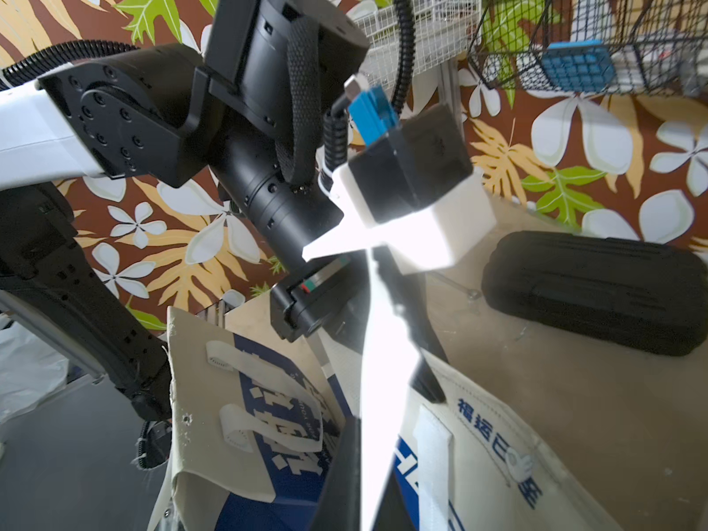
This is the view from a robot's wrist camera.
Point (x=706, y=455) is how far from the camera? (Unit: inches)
11.4
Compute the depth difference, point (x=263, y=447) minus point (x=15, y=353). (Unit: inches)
-15.0
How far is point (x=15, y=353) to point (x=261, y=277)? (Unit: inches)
19.8
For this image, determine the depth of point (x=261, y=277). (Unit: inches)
31.3
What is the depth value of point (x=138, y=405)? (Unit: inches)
17.3
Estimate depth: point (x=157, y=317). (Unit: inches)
29.0
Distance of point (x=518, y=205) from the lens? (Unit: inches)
27.5
